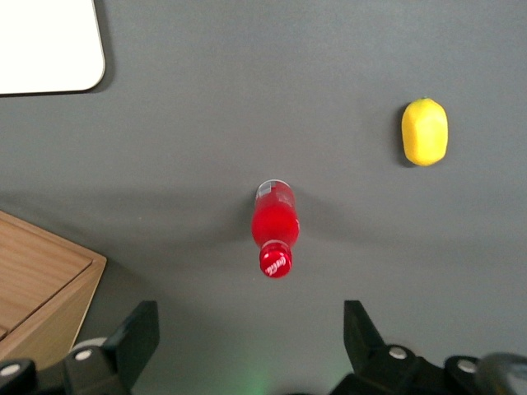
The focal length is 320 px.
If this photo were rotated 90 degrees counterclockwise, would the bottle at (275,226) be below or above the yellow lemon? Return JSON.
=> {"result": "below"}
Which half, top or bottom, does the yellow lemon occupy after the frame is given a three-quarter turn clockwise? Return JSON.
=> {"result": "top"}
